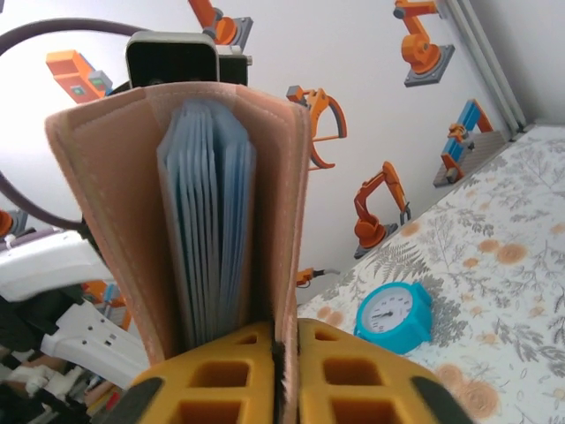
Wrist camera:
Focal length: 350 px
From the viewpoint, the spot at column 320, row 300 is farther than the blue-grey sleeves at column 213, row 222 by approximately 64.1 centimetres.
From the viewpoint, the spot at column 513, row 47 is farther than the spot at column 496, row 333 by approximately 29.3 centimetres.
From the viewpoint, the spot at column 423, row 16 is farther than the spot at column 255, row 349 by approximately 61.8 centimetres.
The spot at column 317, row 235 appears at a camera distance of 78.6 centimetres.
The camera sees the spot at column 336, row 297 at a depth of 68.6 centimetres.
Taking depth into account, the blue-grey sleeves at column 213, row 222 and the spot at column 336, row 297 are 64.5 centimetres apart.
